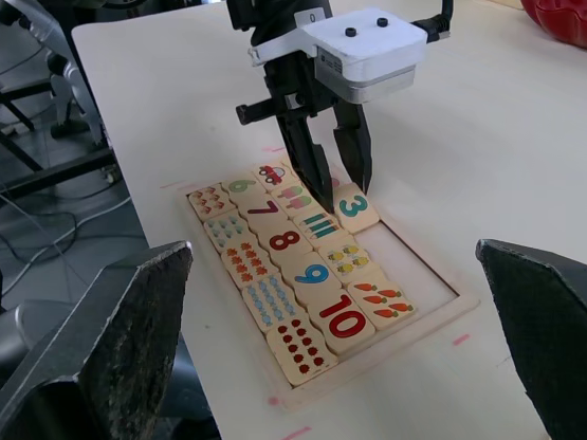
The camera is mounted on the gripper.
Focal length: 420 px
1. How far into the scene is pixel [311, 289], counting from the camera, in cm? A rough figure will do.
25 cm.
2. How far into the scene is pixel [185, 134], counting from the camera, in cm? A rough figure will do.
41 cm.
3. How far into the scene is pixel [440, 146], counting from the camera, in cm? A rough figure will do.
36 cm.
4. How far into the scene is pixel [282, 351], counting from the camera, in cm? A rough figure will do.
22 cm.
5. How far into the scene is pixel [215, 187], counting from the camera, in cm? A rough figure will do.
33 cm.
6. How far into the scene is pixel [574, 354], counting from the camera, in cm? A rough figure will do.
7 cm.
